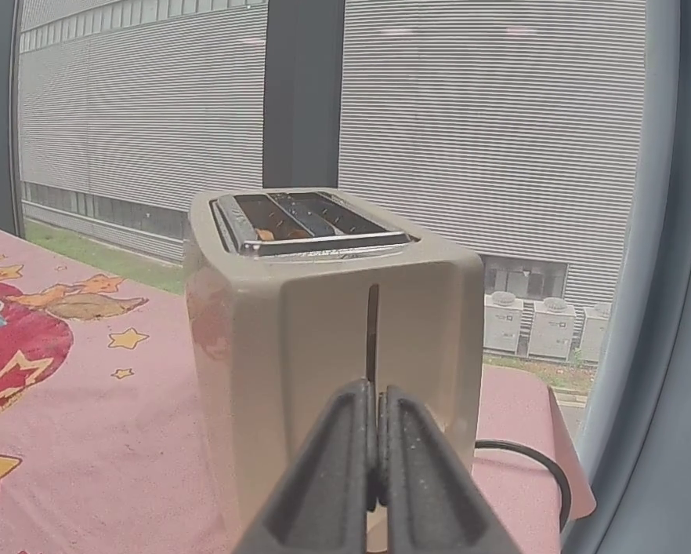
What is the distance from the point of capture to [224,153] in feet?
2.686

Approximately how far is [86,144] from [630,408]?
136.7 centimetres

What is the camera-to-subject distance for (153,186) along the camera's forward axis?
93.9cm

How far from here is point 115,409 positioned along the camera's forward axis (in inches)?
12.17

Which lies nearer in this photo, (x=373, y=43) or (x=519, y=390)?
(x=519, y=390)

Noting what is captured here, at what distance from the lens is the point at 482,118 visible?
0.588m

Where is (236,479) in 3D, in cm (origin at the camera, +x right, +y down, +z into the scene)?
(-4.5, 8.4, 16.3)

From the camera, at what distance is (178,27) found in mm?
781

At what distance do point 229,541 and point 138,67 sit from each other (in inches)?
40.45

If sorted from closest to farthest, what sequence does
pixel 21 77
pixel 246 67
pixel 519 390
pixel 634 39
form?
pixel 519 390
pixel 634 39
pixel 246 67
pixel 21 77

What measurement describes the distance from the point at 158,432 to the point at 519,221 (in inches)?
22.31

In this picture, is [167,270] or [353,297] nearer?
[353,297]

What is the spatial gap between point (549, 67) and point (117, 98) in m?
1.015

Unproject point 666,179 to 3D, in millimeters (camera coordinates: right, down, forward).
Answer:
(354, -91, 362)

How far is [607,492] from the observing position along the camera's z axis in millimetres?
522

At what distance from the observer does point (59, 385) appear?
0.323 metres

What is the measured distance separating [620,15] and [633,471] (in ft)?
2.207

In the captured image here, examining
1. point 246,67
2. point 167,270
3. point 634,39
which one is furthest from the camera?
point 167,270

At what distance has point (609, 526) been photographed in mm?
545

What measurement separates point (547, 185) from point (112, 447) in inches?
24.57

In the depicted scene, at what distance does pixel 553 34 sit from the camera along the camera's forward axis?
1.627ft

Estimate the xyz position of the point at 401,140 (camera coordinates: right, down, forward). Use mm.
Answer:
(93, -226, 653)
